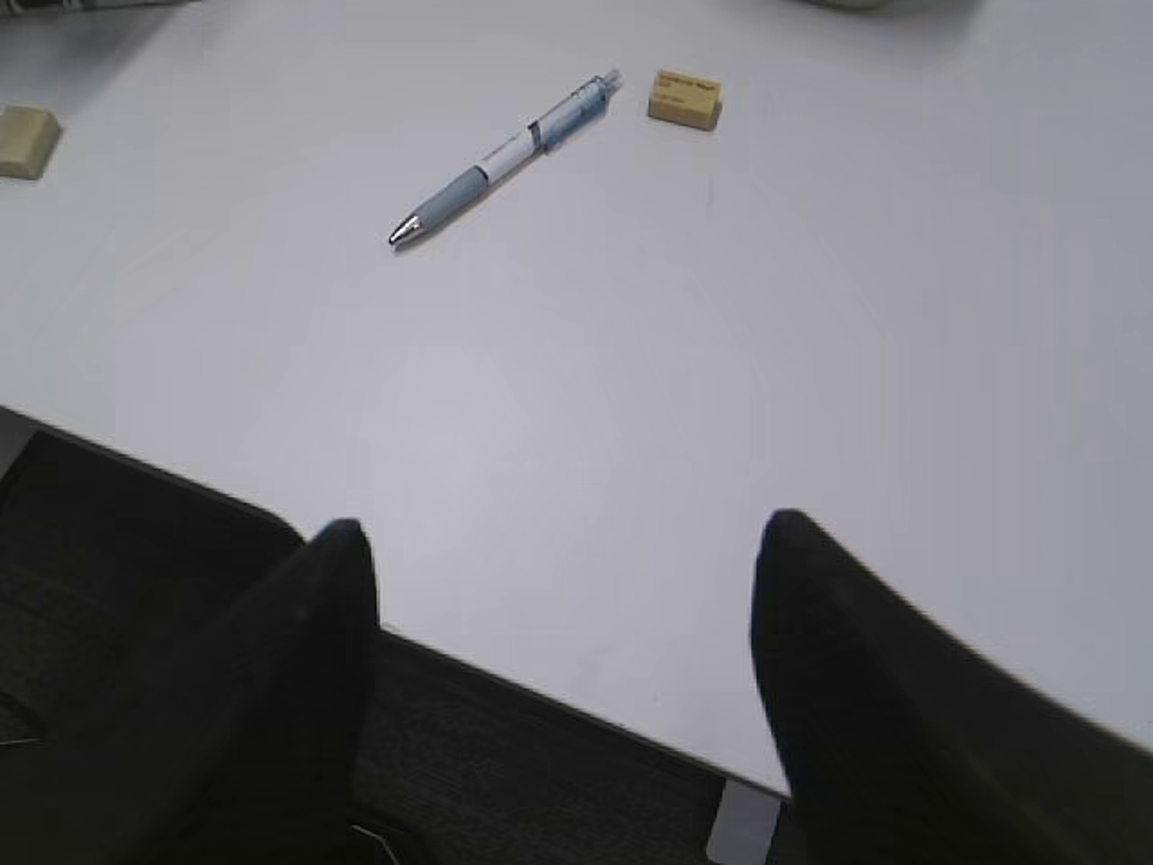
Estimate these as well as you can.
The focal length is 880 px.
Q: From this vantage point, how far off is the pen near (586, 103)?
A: 42.6 cm
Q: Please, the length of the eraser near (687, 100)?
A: 3.4 cm
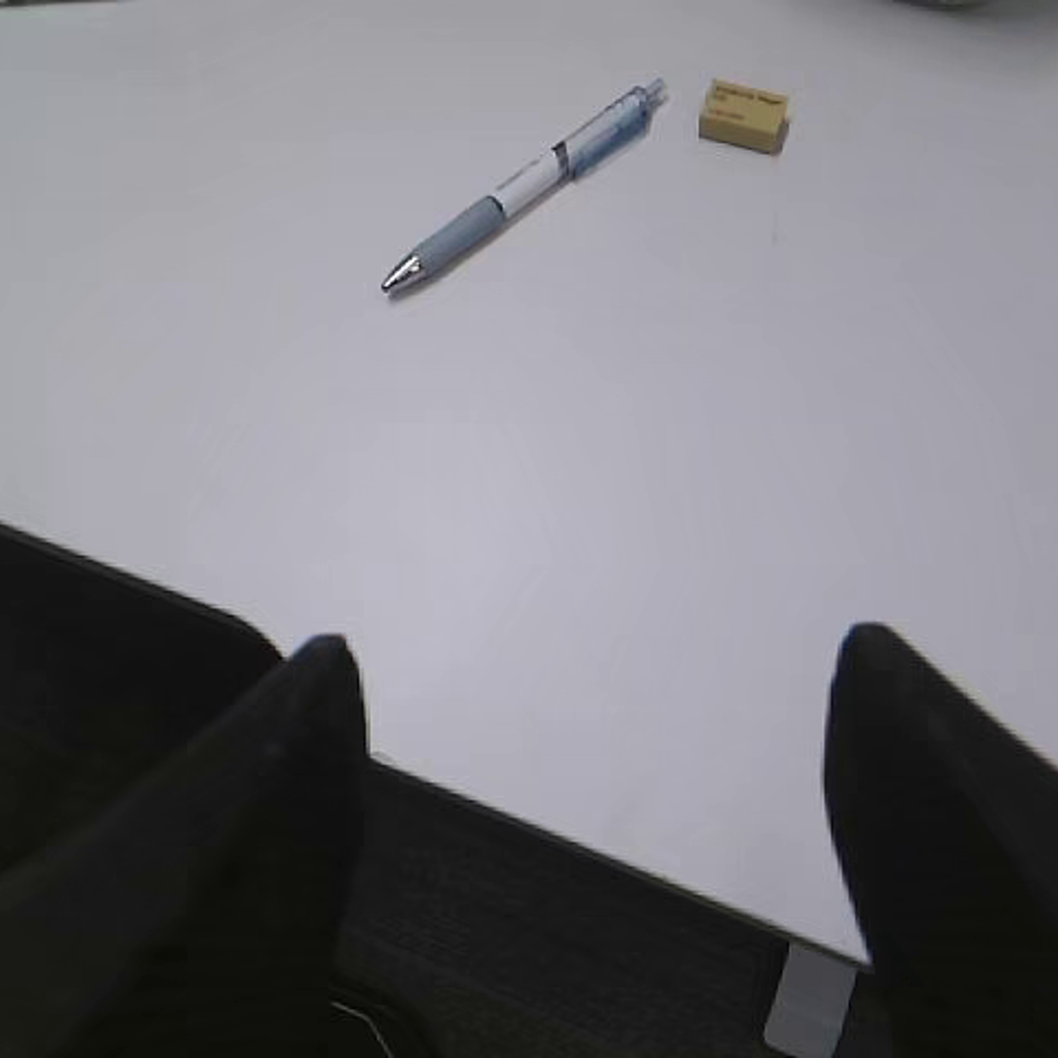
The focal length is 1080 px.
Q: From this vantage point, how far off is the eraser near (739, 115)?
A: 42.5 cm
